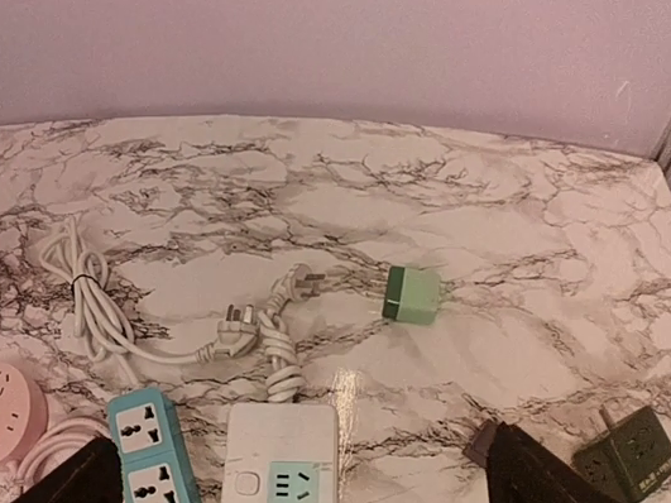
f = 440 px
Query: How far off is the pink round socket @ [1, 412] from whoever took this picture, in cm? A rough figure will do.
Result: 31 cm.
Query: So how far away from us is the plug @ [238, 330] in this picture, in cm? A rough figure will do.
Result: Estimated at 34 cm.
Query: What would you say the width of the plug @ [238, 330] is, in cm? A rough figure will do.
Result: roughly 3 cm
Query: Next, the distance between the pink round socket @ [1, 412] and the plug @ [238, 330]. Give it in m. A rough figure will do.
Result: I get 0.23 m.
